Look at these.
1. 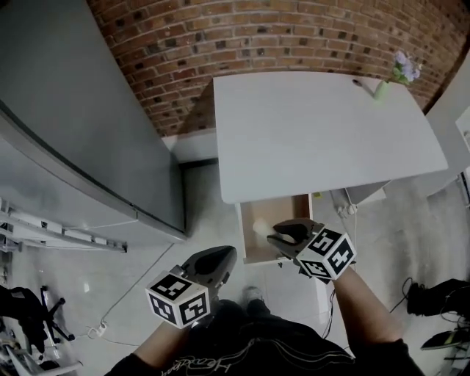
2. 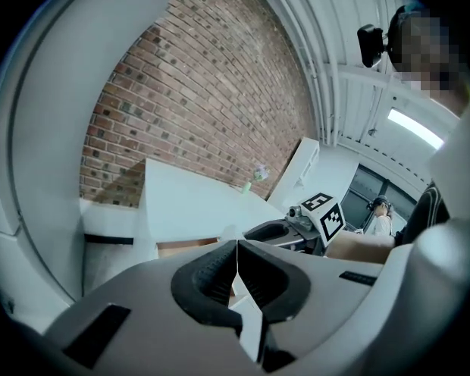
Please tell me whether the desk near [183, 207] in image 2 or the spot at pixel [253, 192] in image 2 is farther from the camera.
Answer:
the spot at pixel [253, 192] in image 2
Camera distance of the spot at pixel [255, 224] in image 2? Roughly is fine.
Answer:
65 cm
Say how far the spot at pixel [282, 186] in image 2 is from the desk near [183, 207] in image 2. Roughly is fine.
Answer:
182 cm
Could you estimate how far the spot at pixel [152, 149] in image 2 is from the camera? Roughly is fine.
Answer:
63 cm
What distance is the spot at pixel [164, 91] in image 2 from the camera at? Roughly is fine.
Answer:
49 cm
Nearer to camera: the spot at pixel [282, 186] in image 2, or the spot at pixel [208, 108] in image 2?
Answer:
the spot at pixel [208, 108] in image 2
